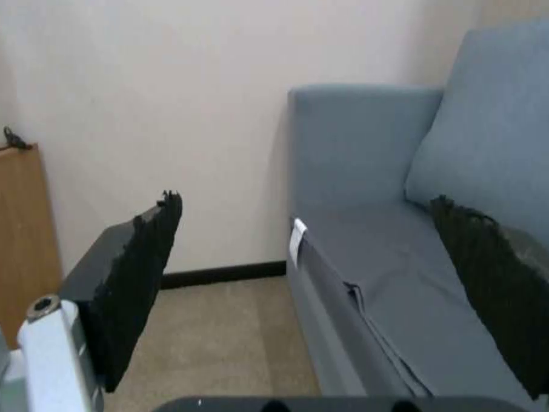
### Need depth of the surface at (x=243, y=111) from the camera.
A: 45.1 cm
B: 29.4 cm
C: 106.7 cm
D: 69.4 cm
C

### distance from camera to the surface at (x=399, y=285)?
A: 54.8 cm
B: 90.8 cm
A

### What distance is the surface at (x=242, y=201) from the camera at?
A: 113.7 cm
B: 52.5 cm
A

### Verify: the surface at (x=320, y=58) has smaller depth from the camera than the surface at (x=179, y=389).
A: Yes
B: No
B

